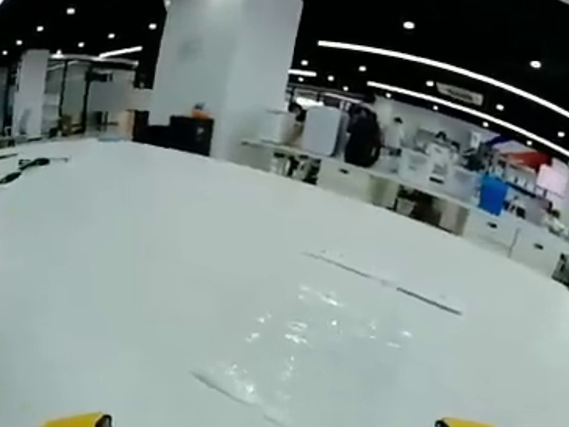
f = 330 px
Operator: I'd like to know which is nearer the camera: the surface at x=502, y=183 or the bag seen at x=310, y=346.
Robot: The bag seen at x=310, y=346.
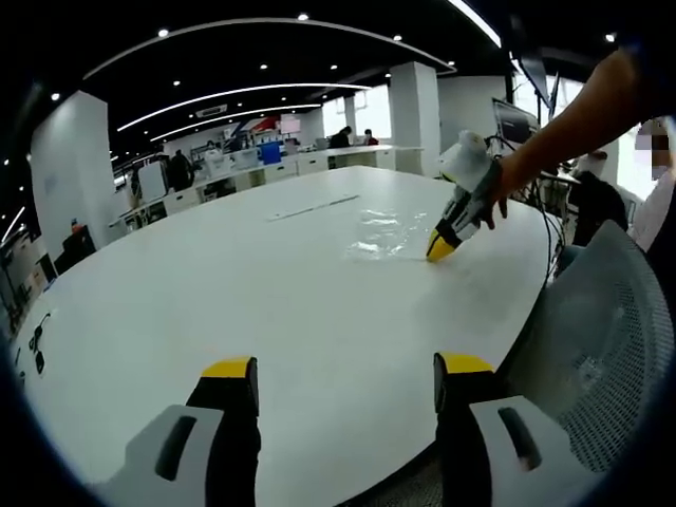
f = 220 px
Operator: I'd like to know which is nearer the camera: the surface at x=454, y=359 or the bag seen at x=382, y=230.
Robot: The surface at x=454, y=359.
